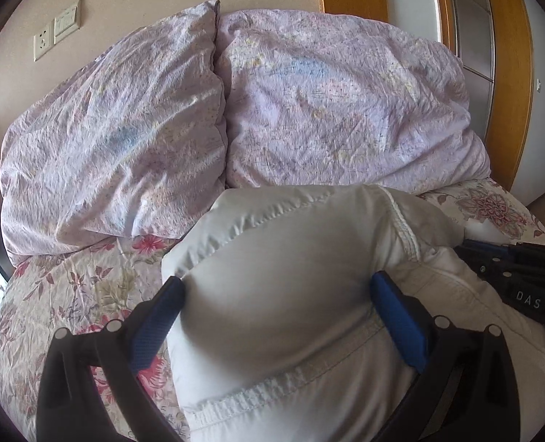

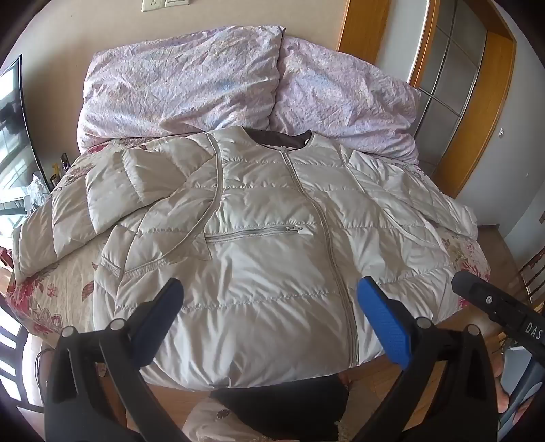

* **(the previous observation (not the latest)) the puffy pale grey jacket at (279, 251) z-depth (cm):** 10
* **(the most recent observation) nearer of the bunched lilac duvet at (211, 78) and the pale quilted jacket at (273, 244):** pale quilted jacket
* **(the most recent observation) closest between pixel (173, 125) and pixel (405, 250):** pixel (405, 250)
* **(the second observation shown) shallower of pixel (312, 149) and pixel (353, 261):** pixel (353, 261)
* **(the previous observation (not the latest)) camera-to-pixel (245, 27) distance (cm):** 25
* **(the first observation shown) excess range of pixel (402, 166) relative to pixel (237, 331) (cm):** 21
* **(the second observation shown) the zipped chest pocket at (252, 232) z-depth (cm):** 27
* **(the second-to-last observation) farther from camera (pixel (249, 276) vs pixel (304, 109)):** pixel (304, 109)
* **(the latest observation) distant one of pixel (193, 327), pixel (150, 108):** pixel (150, 108)
